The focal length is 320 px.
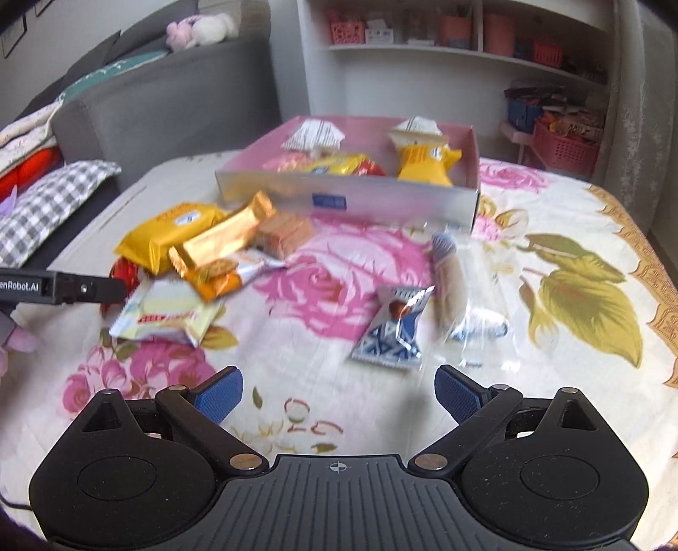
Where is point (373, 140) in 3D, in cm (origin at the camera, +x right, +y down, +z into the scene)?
(4.7, -21.2, 40.1)

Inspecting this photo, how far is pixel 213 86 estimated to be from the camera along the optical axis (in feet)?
2.23

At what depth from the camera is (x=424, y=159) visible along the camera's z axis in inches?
10.34

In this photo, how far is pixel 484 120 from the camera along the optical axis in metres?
1.01

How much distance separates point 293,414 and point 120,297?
6.23 inches

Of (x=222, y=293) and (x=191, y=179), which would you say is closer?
(x=222, y=293)

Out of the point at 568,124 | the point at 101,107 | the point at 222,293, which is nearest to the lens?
the point at 222,293

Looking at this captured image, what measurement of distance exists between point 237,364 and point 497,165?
38.4 centimetres

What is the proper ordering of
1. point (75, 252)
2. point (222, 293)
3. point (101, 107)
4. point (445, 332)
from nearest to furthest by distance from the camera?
point (445, 332), point (222, 293), point (75, 252), point (101, 107)

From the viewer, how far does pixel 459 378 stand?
4.19 inches

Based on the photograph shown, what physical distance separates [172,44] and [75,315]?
0.89 m

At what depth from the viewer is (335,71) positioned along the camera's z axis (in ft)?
2.94

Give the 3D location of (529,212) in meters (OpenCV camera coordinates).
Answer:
(0.195, -0.082, 0.274)

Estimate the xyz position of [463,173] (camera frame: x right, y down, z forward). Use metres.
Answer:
(0.147, -0.142, 0.336)

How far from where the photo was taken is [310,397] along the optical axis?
0.17m

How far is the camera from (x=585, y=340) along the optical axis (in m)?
0.17

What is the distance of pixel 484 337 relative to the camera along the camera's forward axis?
0.570 ft

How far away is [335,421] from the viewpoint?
0.15m

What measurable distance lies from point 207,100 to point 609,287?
912 mm

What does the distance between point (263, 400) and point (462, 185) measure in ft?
0.96

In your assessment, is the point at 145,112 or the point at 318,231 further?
the point at 145,112

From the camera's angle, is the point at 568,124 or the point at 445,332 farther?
the point at 568,124

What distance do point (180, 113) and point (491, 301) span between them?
30.35 inches
